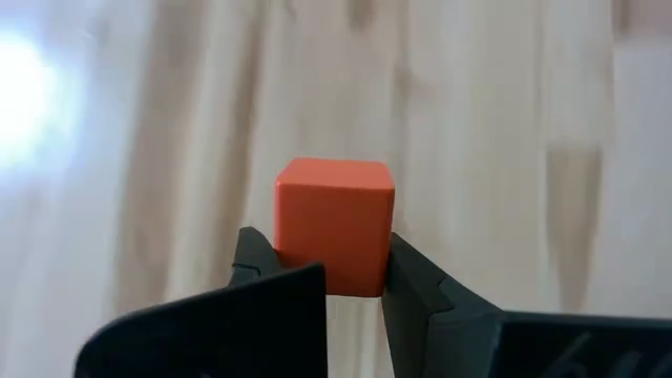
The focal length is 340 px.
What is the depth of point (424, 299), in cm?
6.6
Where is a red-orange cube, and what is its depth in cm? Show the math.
Pixel: (334, 193)
Endpoints: (275, 223), (389, 230)
Size in pixels = sqrt((389 - 275)^2 + (230 - 223)^2) = 114 px
Actual size ≈ 2.9 cm
Depth = focal length * actual size / size in pixels = 340 * 2.9 / 114 = 8.6 cm
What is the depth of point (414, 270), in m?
0.078
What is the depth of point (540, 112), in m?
0.199
